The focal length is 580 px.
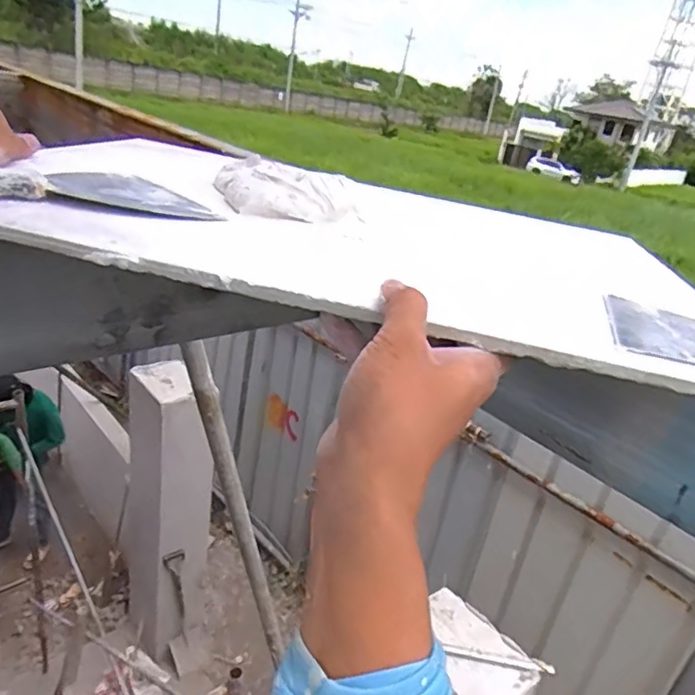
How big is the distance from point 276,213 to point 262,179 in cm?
4.1

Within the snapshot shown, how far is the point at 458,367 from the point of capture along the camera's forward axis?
277 millimetres

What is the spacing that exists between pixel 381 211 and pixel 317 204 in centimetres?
8.7

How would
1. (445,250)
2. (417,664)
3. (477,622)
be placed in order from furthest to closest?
(477,622) > (445,250) > (417,664)

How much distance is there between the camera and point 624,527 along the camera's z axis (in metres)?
2.570

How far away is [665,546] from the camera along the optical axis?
8.160 ft

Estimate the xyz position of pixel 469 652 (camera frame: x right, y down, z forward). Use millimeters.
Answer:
(405, 1009, 1907)

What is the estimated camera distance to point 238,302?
2.018ft

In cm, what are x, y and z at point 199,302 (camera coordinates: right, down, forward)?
(-15.3, -4.6, 59.5)

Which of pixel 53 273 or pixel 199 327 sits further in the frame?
pixel 199 327

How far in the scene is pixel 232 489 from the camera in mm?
1470

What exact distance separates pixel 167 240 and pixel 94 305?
0.451 ft

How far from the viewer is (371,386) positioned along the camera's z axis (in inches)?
10.35

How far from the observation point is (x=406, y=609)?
0.809 feet

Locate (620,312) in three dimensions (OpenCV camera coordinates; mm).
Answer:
(178, -23, 376)

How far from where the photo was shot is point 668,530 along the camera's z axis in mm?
2473

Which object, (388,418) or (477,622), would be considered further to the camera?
(477,622)

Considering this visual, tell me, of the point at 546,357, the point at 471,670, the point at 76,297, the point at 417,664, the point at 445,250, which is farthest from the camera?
the point at 471,670

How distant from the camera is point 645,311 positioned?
1.263 feet

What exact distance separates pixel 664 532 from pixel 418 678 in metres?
2.674

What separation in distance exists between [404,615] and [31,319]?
39.4 centimetres

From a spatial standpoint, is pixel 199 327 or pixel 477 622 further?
pixel 477 622

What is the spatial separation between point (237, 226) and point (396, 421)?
0.803ft
